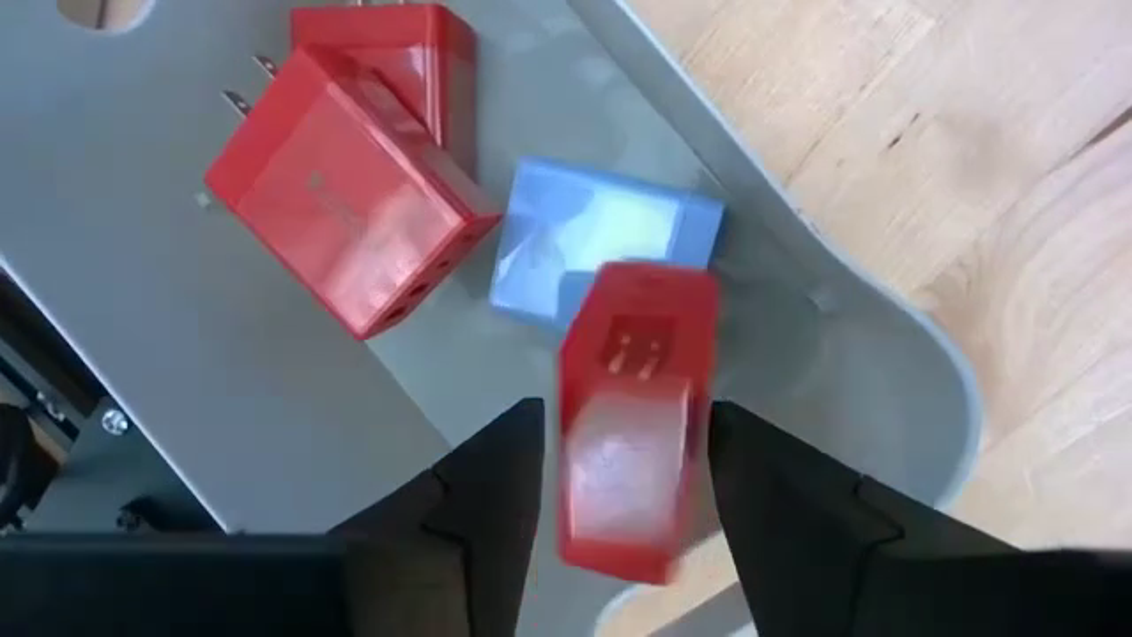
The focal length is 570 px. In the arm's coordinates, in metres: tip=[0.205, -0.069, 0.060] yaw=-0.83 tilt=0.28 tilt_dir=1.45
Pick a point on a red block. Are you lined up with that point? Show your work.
Red block: pixel (634, 399)
Going straight down, the gripper lands at: (624, 423)
Error right in the picture ≈ 0.003 m
Error up in the picture ≈ 0.008 m
Picture right, in the arm's axes = (cos(yaw), sin(yaw)) = (cos(-0.83), sin(-0.83)) = (0.675, -0.738)
Picture up, in the arm's axes = (-sin(yaw), cos(yaw)) = (0.738, 0.675)
Move = error right · picture right + error up · picture up = 0.003 · (0.675, -0.738) + 0.008 · (0.738, 0.675) = (0.008, 0.003) m
New position = tip + move = (0.205, -0.069) + (0.008, 0.003) = (0.213, -0.066) m
Distance to move = √(0.008² + 0.003²) = 0.009 m
Lined up (within 0.02 m)? 0.009 < 0.02, so yes
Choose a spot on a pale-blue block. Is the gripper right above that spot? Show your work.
Pale-blue block: pixel (602, 230)
Going straight down, the gripper lands at: (624, 423)
Error right in the picture ≈ -0.009 m
Error up in the picture ≈ 0.037 m
Picture right, in the arm's axes = (cos(yaw), sin(yaw)) = (cos(-0.83), sin(-0.83)) = (0.675, -0.738)
Picture up, in the arm's axes = (-sin(yaw), cos(yaw)) = (0.738, 0.675)
Move = error right · picture right + error up · picture up = -0.009 · (0.675, -0.738) + 0.037 · (0.738, 0.675) = (0.021, 0.032) m
New position = tip + move = (0.205, -0.069) + (0.021, 0.032) = (0.226, -0.037) m
Distance to move = √(0.021² + 0.032²) = 0.038 m
Lined up (within 0.02 m)? 0.038 ≥ 0.02, so no
